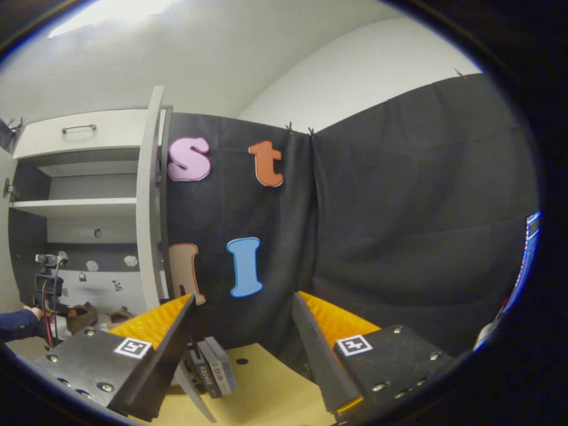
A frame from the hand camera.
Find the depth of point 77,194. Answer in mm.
roughly 414 mm

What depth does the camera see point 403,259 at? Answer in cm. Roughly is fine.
roughly 63 cm

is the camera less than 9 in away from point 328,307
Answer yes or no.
yes

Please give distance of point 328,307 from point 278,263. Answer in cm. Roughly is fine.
roughly 76 cm

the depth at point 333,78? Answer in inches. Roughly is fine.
roughly 47 in

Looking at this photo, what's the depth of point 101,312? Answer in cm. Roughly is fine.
roughly 40 cm

